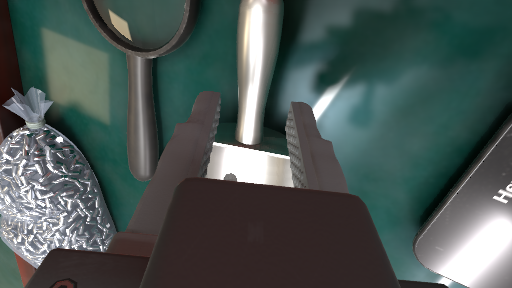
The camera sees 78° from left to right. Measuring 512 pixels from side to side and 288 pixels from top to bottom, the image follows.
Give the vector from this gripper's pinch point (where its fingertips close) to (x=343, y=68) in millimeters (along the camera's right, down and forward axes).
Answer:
(51, -25, 11)

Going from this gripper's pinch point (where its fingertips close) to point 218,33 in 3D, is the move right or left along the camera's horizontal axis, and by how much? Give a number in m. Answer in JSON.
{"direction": "left", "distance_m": 0.022}

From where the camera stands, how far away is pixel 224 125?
0.683 ft

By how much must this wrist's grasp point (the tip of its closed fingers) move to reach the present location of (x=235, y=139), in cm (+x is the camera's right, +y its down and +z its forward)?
(-1.2, 1.5, 2.7)

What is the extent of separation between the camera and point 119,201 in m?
0.311

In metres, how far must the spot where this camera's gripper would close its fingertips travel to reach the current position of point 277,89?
0.038

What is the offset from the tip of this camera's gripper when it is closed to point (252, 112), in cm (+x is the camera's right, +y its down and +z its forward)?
(-0.1, 0.0, 1.1)

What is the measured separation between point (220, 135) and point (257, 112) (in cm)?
3.1

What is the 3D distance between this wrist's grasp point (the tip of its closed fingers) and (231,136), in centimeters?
3.5

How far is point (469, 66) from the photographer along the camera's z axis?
0.516 feet

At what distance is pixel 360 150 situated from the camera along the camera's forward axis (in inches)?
7.79

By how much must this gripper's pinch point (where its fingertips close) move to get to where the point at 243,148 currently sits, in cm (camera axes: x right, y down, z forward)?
(-0.6, 2.0, 2.0)

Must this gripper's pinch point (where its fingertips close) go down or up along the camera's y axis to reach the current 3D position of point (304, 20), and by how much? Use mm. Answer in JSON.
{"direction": "up", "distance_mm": 51}

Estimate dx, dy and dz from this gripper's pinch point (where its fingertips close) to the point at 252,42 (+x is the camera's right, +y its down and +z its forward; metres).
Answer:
(-0.001, -0.031, -0.015)

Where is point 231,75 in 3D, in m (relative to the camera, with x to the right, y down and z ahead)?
(-0.016, -0.045, 0.206)

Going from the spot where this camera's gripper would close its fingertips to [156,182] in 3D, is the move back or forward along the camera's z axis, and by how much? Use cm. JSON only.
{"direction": "back", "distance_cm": 7.2}

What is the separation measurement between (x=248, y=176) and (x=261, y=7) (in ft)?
0.416

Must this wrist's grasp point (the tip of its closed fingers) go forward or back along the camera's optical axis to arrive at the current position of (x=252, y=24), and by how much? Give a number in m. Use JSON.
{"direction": "back", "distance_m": 0.020}

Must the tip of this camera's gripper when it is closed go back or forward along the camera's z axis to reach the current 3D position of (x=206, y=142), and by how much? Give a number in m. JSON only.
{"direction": "back", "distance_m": 0.048}
